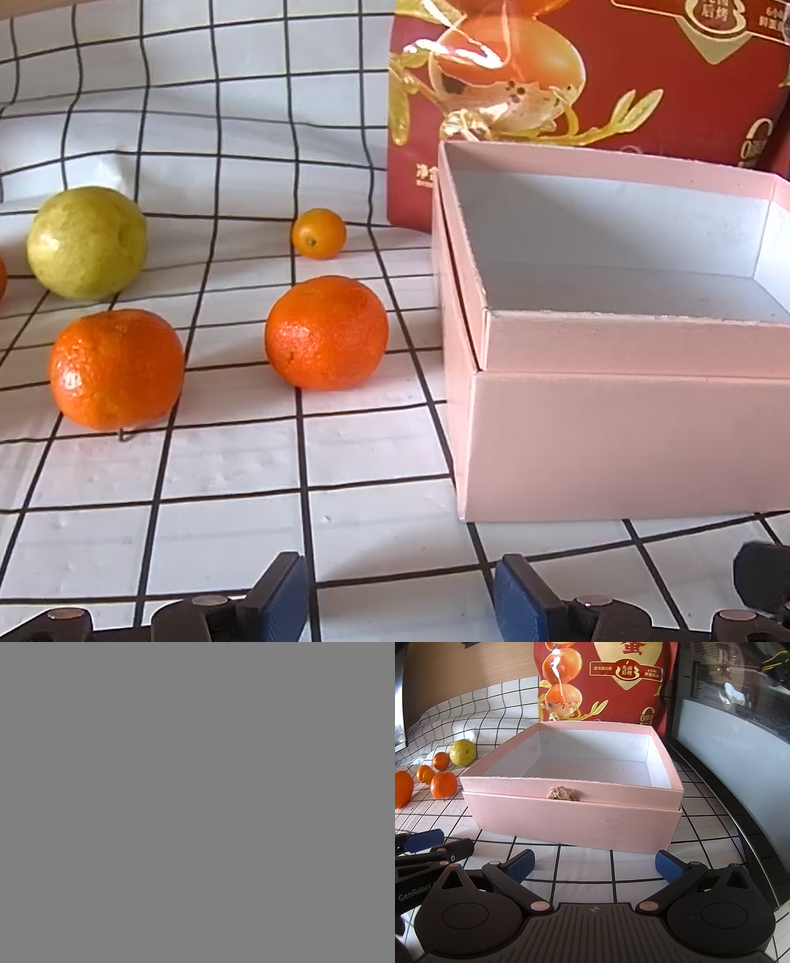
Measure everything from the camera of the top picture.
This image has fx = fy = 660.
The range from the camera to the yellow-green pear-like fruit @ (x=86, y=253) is 11.8 inches.
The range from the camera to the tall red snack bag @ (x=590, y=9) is 12.4 inches.
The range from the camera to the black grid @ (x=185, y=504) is 7.6 inches.
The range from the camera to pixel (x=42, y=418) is 9.2 inches.
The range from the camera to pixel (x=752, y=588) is 5.5 inches.
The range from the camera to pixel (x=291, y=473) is 8.1 inches.
